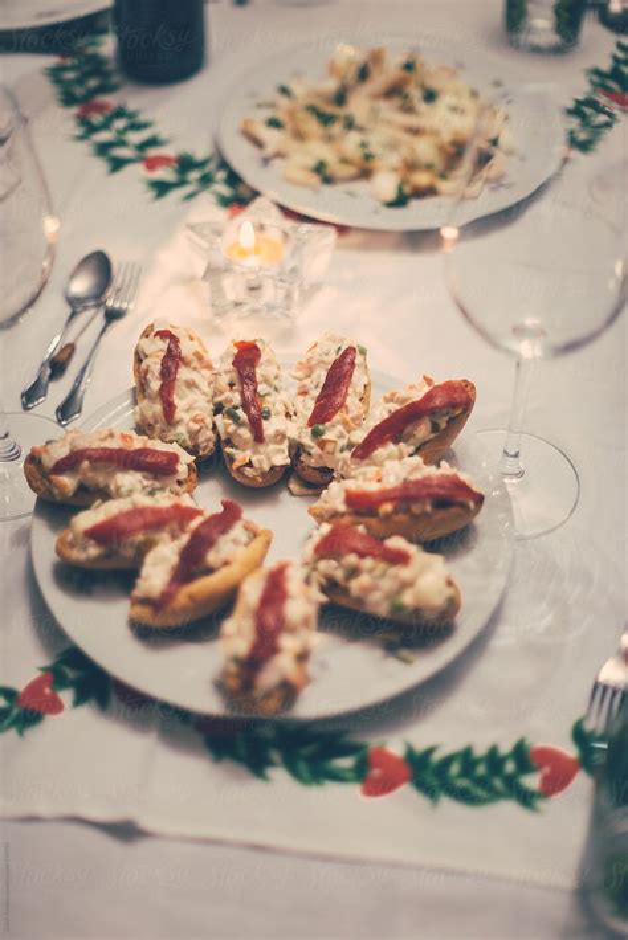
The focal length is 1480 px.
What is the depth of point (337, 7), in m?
1.316
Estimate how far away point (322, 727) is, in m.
0.815
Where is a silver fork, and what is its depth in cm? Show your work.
Location: (111, 315)
Edge pixels: (61, 425), (135, 265)
Apparent size = √((135 - 61)² + (425 - 265)²) = 176 px
Real size ≈ 12.3 cm
Depth = focal length · real size / apparent size = 1480 · 12.3 / 176 = 103.4 cm
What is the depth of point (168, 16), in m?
1.151
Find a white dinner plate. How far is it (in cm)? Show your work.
Location: (345, 634)
Edge pixels: (54, 611), (504, 587)
Apparent size = √((504 - 54)² + (611 - 587)²) = 451 px
Real size ≈ 25.1 cm
Depth = focal length · real size / apparent size = 1480 · 25.1 / 451 = 82.4 cm
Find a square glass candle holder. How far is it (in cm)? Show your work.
Location: (262, 261)
Edge pixels: (206, 269), (331, 252)
Apparent size = √((331 - 206)² + (269 - 252)²) = 126 px
Real size ≈ 8.9 cm
Depth = focal length · real size / apparent size = 1480 · 8.9 / 126 = 104.5 cm
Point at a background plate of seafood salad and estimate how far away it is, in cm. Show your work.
Location: (388, 133)
Edge pixels: (221, 125), (563, 138)
Apparent size = √((563 - 221)² + (138 - 125)²) = 342 px
Real size ≈ 25.6 cm
Depth = focal length · real size / apparent size = 1480 · 25.6 / 342 = 110.8 cm
